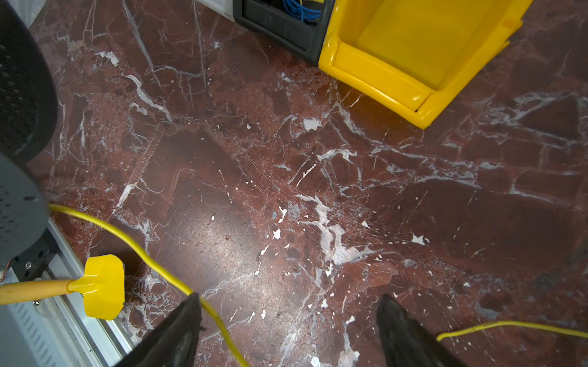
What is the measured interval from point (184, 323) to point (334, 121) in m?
0.21

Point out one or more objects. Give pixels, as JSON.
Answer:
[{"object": "pale-yellow wire", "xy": [142, 252]}]

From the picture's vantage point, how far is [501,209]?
18.9 cm

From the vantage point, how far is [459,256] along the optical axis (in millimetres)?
192

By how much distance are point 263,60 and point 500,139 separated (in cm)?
26.5

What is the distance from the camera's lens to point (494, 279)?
184mm

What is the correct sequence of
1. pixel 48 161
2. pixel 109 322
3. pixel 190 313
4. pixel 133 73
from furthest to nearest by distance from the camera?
pixel 48 161
pixel 133 73
pixel 109 322
pixel 190 313

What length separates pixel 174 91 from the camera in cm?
29.0

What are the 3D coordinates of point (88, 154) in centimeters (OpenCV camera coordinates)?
(-30.0, -4.4, 31.4)

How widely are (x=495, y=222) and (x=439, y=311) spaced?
0.304ft

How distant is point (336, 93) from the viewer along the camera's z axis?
236 millimetres

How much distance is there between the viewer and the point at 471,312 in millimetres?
185

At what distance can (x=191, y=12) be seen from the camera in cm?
30.0

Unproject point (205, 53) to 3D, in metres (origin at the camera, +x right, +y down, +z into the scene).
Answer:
(-0.111, -0.170, 0.285)

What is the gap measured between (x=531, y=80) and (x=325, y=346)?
31.1cm

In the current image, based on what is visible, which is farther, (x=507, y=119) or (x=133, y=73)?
(x=133, y=73)

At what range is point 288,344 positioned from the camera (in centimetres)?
21.7

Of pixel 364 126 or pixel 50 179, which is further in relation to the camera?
pixel 50 179
